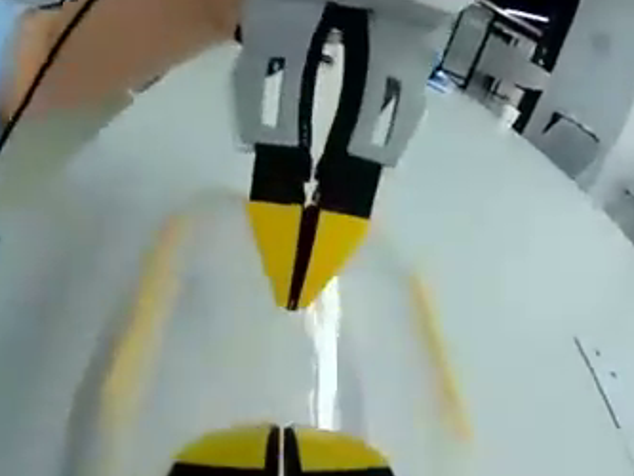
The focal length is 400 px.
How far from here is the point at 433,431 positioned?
0.775 feet

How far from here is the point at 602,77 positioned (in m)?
2.340

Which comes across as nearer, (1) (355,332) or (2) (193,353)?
(2) (193,353)

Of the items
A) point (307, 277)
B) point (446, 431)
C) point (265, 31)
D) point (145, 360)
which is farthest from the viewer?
point (446, 431)

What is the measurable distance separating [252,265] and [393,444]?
172 mm

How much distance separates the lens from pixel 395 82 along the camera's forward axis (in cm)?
14.4

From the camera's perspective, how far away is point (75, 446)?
6.08 inches

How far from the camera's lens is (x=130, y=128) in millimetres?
446

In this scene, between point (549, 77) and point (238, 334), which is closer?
point (238, 334)

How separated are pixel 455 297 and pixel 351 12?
297 millimetres

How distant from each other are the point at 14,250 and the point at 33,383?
0.120 m

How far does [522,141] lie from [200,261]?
55.39 inches

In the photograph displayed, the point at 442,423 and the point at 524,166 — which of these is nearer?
the point at 442,423

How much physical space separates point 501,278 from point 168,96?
53.8 centimetres

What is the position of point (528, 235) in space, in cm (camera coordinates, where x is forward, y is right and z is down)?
(57.4, 33.5, -0.7)

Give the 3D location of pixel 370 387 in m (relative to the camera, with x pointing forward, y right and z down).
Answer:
(0.252, 0.037, 0.098)

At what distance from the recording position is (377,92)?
0.144 m

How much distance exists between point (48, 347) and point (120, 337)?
0.047 m

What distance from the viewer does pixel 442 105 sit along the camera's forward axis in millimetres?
1261

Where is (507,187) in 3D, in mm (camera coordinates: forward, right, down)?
(744, 386, -103)

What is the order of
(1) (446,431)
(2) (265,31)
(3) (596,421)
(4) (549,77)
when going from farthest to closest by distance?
(4) (549,77), (3) (596,421), (1) (446,431), (2) (265,31)

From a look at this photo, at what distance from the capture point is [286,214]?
0.150 meters

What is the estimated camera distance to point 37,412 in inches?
6.23
